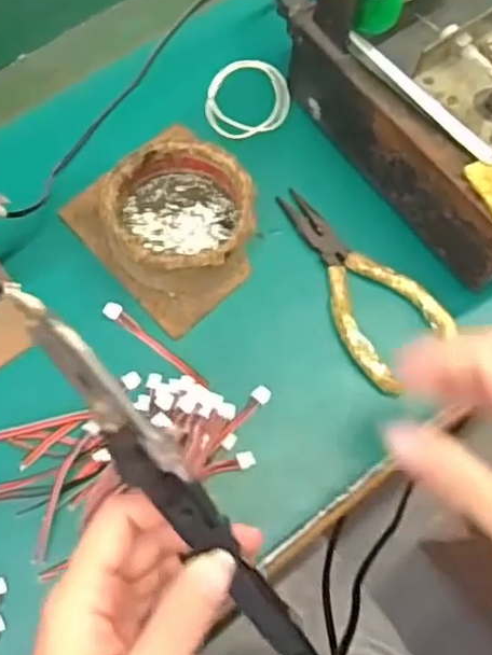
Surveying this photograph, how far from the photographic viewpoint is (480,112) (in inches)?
14.78

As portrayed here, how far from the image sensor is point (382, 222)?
0.430 m

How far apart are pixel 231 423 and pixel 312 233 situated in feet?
0.400

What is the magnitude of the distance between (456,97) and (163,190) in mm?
179

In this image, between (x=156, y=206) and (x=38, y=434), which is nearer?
(x=38, y=434)

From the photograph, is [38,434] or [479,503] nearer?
[479,503]

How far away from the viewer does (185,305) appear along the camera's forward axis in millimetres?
406

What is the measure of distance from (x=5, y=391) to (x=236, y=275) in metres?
0.146

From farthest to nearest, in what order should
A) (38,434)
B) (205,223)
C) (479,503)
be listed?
(205,223)
(38,434)
(479,503)

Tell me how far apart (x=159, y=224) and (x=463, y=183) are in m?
0.173

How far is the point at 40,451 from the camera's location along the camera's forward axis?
0.375m

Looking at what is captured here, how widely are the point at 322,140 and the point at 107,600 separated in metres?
0.296

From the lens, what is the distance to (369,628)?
22.70 inches

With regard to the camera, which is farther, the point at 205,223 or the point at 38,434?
the point at 205,223

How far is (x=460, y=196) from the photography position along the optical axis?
366 millimetres

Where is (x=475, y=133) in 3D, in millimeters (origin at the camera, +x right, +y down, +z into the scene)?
(120, -106, 366)

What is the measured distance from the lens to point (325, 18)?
1.229 feet

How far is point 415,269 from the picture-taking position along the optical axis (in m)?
0.420

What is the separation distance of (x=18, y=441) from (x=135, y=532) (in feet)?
0.381

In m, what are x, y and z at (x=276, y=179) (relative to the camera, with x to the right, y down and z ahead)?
(0.019, -0.097, 0.435)

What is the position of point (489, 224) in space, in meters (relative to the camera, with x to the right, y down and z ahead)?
(0.122, -0.056, 0.361)

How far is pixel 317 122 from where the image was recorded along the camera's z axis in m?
0.441

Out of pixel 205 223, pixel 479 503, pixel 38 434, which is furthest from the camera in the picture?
pixel 205 223
